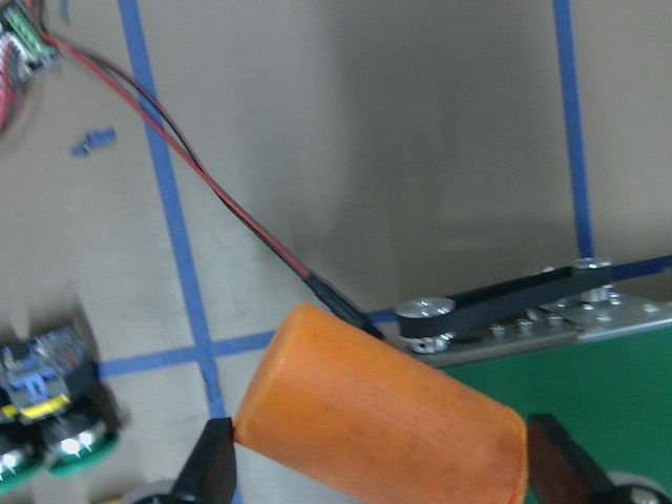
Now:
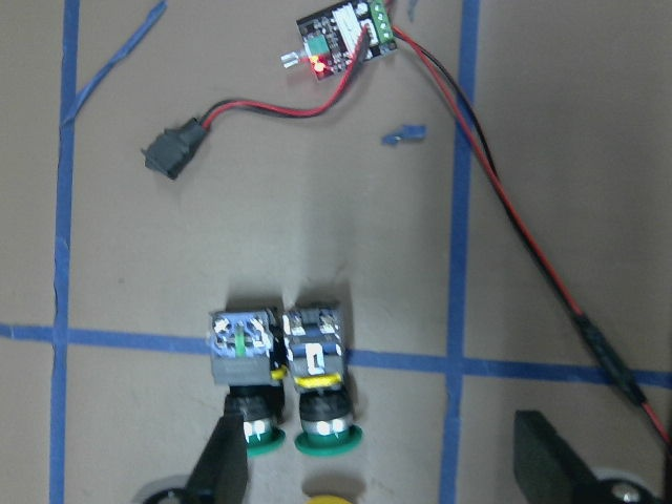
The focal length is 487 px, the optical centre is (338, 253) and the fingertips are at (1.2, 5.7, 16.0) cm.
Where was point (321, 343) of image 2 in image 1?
[38, 371]
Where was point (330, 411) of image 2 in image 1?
[69, 430]
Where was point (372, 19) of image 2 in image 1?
[14, 32]
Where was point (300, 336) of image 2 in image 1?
[15, 370]
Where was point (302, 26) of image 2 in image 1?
out of view
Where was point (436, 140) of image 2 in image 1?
[127, 140]
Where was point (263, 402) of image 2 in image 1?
[3, 439]
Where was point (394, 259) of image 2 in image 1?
[118, 267]
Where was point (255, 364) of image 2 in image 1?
out of view
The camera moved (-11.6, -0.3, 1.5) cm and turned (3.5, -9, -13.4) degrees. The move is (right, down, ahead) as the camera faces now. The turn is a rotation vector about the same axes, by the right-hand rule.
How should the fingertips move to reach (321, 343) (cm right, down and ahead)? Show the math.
In image 1: (38, 371)
Lens distortion: small
With the camera's turn undone = (38, 371) rotated by (-3.5, 9, 13.4) degrees = (111, 332)
Disparity in x = 111 - 321 = -210 px
Pixels from centre = 111 - 338 = -227 px
Depth = (focal length · move right - pixels from centre · move ahead) / disparity = (487 · (-11.6) - (-227) · 1.5) / (-210) = (-5649.2 - (-340.5)) / (-210) = -5308.7 / (-210) = 25.3 cm
Right of the camera = (x - centre x) · depth / focal length = (321 - 338) · 25.3 / 487 = -0.9 cm
Down from the camera = (y - centre y) · depth / focal length = (343 - 253) · 25.3 / 487 = 4.7 cm
From the fingertips = (right, down, depth) - fingertips = (-0.9, 4.7, 25.3) - (1.2, 5.7, 16.0) = (-2.1, -1.0, 9.3) cm
Between the fingers? no
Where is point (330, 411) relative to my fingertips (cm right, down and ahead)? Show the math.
In image 1: (69, 430)
Lens distortion: small
With the camera's turn undone = (69, 430) rotated by (-3.5, 9, 13.4) degrees = (123, 394)
Disparity in x = 123 - 330 = -207 px
Pixels from centre = 123 - 338 = -215 px
Depth = (focal length · move right - pixels from centre · move ahead) / disparity = (487 · (-11.6) - (-215) · 1.5) / (-207) = (-5649.2 - (-322.5)) / (-207) = -5326.7 / (-207) = 25.7 cm
Right of the camera = (x - centre x) · depth / focal length = (330 - 338) · 25.7 / 487 = -0.4 cm
Down from the camera = (y - centre y) · depth / focal length = (411 - 253) · 25.7 / 487 = 8.3 cm
From the fingertips = (right, down, depth) - fingertips = (-0.4, 8.3, 25.7) - (1.2, 5.7, 16.0) = (-1.6, 2.6, 9.7) cm
Between the fingers? no
